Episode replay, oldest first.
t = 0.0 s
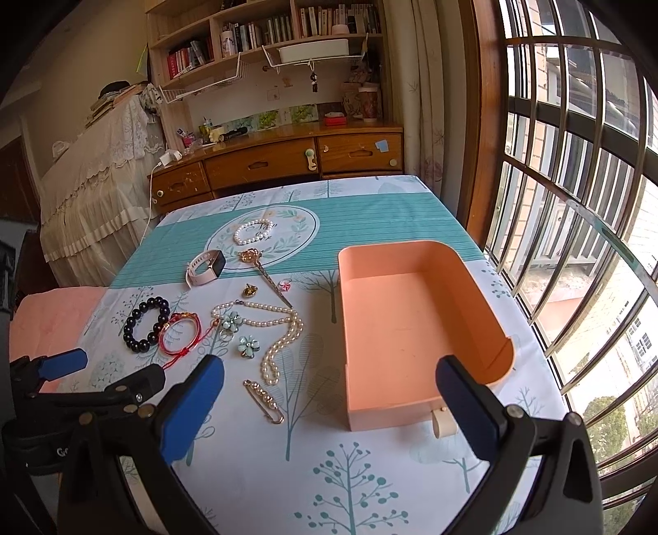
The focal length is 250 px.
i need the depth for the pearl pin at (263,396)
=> Approximately 197 mm.
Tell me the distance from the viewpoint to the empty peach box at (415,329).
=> Approximately 232 mm.
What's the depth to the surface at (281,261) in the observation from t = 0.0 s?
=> Approximately 344 mm.
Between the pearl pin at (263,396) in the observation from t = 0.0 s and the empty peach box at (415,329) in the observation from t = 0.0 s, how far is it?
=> Approximately 154 mm.
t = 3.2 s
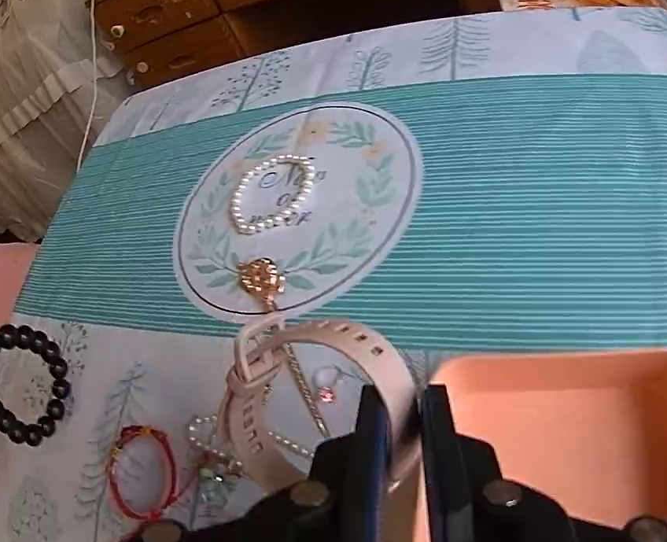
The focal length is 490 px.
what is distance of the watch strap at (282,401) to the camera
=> Approximately 269 mm.
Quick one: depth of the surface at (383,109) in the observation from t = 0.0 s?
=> Approximately 1026 mm.
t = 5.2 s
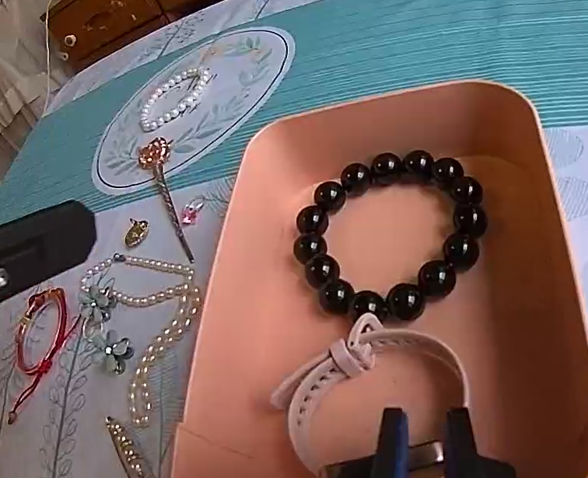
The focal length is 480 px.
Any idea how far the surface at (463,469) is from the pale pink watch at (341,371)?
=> Approximately 93 mm.
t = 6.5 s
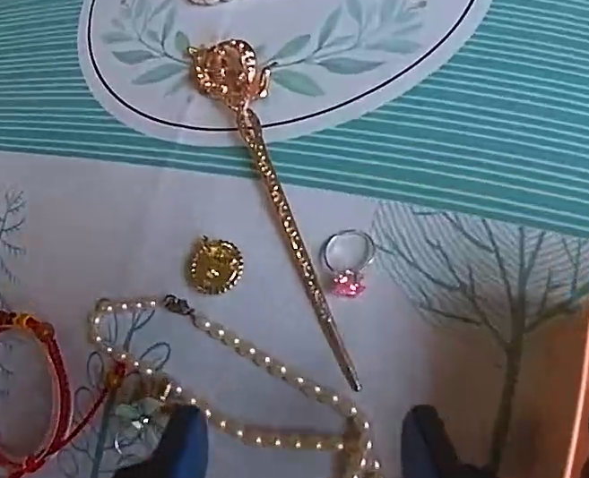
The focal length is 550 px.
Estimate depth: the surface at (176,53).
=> Approximately 226 mm.
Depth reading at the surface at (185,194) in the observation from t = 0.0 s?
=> Approximately 985 mm.
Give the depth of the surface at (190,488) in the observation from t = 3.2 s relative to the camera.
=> Approximately 261 mm.
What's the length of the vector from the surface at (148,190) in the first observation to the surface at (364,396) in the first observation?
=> Approximately 1414 mm.
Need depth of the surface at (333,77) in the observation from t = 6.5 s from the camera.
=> Approximately 200 mm.
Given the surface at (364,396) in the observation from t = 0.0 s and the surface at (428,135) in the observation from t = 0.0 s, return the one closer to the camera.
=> The surface at (364,396) in the observation from t = 0.0 s.
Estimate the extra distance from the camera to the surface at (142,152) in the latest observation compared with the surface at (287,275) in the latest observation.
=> Approximately 33 mm.
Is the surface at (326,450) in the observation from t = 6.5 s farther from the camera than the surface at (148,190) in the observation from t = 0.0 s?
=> Nope.
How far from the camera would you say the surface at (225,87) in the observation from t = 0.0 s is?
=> Approximately 1054 mm.
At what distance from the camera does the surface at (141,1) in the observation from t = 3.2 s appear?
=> Approximately 908 mm.
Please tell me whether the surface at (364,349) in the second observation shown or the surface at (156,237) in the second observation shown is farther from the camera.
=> The surface at (156,237) in the second observation shown.
